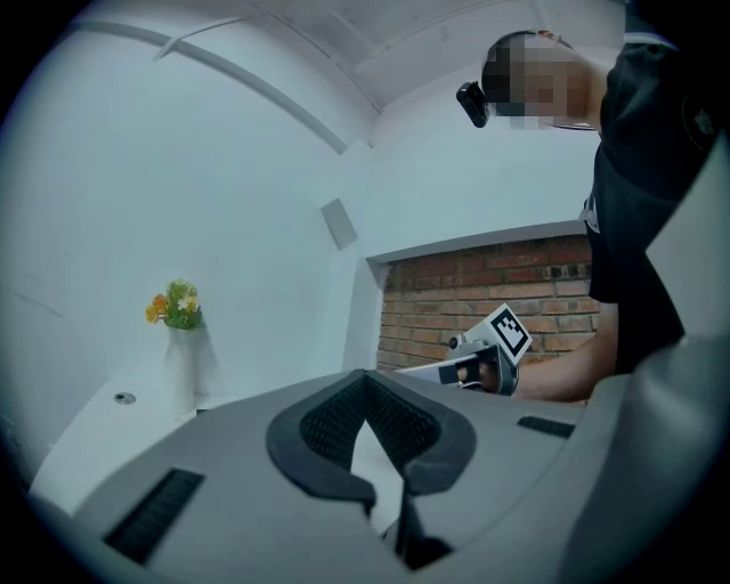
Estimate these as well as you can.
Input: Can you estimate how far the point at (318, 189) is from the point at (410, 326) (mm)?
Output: 802
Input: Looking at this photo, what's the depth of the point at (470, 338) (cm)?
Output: 21.2
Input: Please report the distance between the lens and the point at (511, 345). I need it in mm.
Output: 161
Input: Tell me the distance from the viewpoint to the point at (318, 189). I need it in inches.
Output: 31.0
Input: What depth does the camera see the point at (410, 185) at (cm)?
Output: 73.9
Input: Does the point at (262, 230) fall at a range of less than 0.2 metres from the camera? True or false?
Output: false
